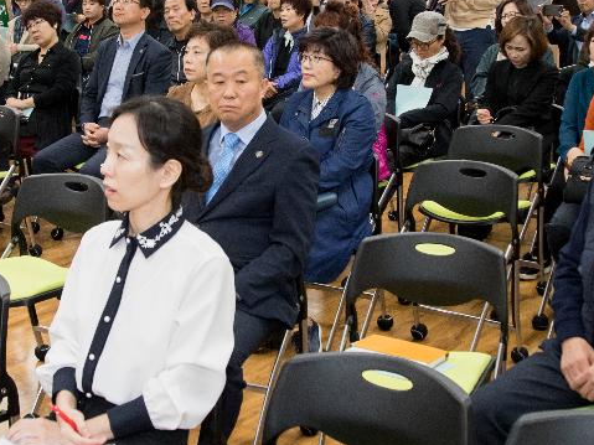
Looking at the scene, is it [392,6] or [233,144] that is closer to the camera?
[233,144]

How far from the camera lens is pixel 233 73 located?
380 cm

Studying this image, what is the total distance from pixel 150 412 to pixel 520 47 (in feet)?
14.0

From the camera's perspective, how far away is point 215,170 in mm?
4001

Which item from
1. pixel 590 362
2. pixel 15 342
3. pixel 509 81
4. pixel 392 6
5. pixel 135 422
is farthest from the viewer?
pixel 392 6

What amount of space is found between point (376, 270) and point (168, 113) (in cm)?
112

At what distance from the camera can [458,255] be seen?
11.7 ft

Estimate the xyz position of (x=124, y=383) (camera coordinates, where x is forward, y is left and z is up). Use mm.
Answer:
(2640, 412, -382)

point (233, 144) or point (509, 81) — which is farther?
point (509, 81)

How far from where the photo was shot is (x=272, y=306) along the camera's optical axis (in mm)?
3597

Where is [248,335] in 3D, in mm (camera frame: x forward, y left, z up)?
(3498, 155, -351)

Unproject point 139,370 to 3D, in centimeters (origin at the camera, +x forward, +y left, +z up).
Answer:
(263, 37, -35)

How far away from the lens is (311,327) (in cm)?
435

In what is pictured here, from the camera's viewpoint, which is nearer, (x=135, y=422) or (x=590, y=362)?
(x=135, y=422)

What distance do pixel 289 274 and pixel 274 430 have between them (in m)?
0.98

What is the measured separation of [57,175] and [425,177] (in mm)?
1588

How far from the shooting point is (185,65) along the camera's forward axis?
5196mm

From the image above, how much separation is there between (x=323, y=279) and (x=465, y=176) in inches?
32.8

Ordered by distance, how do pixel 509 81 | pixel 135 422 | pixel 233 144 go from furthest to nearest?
pixel 509 81
pixel 233 144
pixel 135 422

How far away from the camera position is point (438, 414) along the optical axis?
2.54 metres

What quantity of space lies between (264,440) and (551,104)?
3923 mm

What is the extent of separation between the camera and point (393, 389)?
261 centimetres

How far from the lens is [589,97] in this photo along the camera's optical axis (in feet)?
18.0
